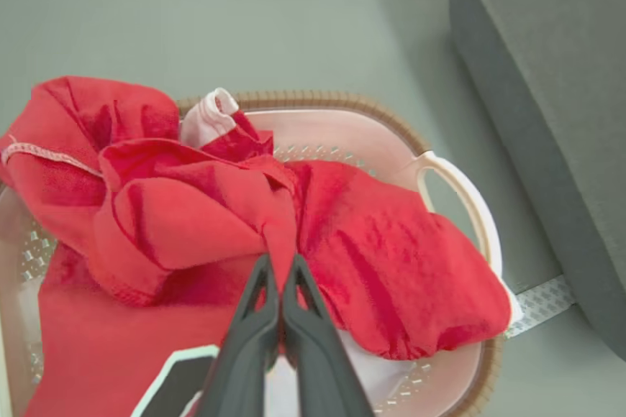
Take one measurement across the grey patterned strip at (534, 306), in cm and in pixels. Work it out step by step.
True size: about 4.4 cm
Edges: (527, 289), (542, 323)
Size in pixels = sqrt((542 - 527)^2 + (323 - 289)^2) = 37 px
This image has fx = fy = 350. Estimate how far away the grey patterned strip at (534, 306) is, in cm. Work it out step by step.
Depth = focal length * true size / size in pixels = 350 * 4.4 / 37 = 41.6 cm
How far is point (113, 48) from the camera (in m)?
0.394
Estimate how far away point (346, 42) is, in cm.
49.1
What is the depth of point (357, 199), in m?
0.224
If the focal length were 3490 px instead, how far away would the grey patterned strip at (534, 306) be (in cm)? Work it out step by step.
Depth = focal length * true size / size in pixels = 3490 * 4.4 / 37 = 415.0 cm
